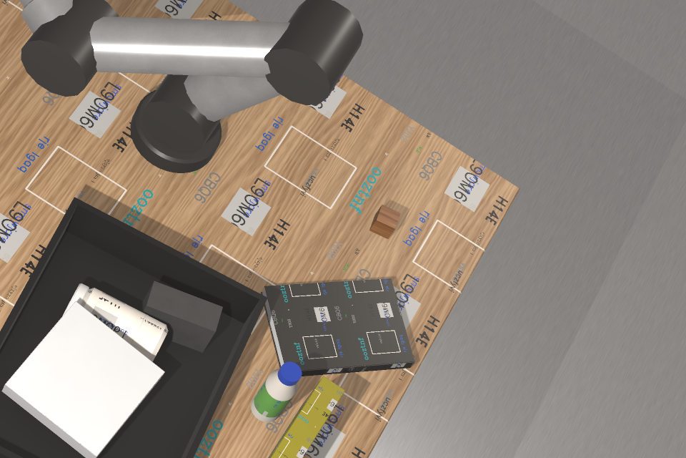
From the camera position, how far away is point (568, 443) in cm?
418.2

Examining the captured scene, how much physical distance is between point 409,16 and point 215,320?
64.22 inches

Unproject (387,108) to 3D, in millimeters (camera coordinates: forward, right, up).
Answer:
(3451, 69, 185)

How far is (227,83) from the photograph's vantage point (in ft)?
10.16

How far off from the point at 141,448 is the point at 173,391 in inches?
3.97

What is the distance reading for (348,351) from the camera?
10.433ft

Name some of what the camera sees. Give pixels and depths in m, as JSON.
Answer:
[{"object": "book", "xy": [338, 326], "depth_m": 3.196}, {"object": "box", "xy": [83, 381], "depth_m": 2.949}]

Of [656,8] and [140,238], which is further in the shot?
[656,8]

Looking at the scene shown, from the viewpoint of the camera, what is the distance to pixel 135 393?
9.717ft

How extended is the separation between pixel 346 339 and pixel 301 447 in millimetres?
247

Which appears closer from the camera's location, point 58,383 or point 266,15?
point 58,383

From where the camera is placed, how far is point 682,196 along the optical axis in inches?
180.44

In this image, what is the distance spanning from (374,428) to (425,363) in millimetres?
1017

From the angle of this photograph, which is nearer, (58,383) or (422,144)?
(58,383)

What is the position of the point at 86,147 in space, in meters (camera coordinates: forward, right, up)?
(3.227, -0.368, 0.117)

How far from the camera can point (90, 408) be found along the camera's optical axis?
294.0 cm

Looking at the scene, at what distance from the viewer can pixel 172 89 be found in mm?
3166

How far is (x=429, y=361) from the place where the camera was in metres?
4.17
